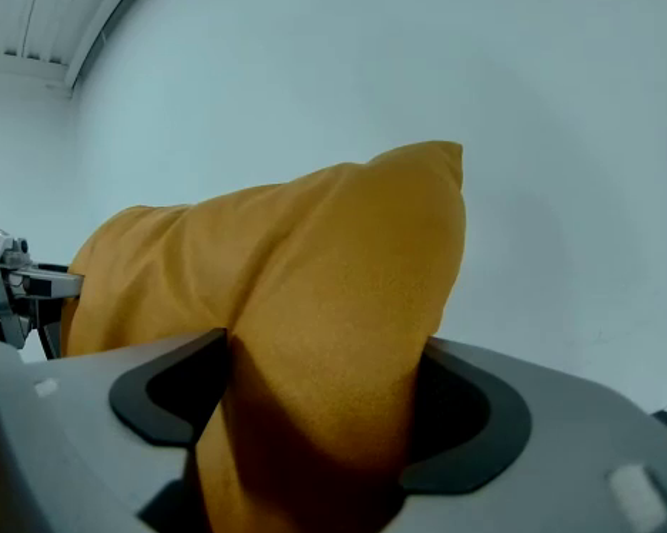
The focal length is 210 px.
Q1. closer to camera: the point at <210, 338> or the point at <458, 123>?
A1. the point at <210, 338>

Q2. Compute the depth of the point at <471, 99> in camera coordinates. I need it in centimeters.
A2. 22.7 centimetres

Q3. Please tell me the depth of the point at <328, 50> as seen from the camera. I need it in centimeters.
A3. 26.5 centimetres

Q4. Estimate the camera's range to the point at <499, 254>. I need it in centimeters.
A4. 26.7 centimetres

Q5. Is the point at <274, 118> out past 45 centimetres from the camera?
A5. no

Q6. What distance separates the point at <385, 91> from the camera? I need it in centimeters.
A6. 26.1 centimetres

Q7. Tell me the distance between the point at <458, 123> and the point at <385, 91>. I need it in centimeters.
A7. 11.7 centimetres

